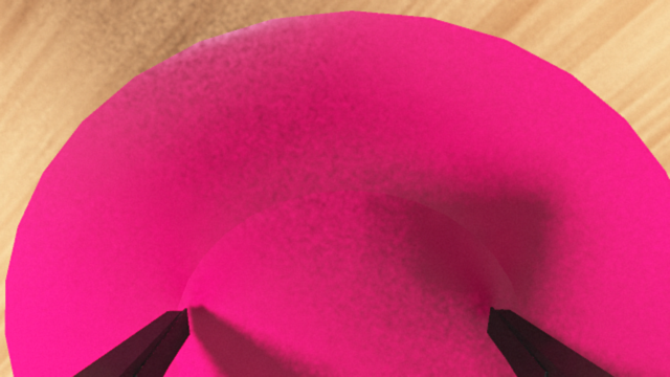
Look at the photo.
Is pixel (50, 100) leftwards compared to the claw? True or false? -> True
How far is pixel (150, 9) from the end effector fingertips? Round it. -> 4in
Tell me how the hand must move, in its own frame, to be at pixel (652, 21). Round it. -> Right: 3in, up: 3in and forward: 0in
